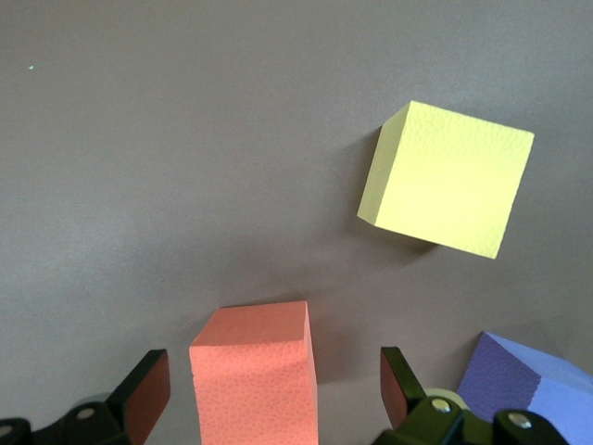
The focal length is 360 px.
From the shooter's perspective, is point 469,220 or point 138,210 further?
point 138,210

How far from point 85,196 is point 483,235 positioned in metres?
0.240

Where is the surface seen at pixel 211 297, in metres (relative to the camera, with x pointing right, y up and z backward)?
(-0.058, -0.049, -0.240)

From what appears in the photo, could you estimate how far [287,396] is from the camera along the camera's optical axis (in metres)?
0.178

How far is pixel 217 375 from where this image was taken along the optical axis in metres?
0.179

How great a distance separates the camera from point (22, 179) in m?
0.238

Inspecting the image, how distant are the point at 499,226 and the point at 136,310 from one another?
226 millimetres

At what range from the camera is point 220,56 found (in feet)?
0.741

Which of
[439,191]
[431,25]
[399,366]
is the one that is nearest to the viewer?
[399,366]

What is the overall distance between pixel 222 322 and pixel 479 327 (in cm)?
16.6

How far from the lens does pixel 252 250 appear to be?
23.6cm

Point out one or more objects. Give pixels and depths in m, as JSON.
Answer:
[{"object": "orange block", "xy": [255, 375], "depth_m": 0.178}]

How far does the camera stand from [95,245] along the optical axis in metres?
0.240

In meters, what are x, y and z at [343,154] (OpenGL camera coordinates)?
(0.028, 0.044, -0.228)

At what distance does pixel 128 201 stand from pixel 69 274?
66mm

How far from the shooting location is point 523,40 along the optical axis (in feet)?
0.716

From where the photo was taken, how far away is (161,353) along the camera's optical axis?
0.467ft

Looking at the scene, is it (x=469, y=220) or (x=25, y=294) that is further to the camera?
(x=25, y=294)
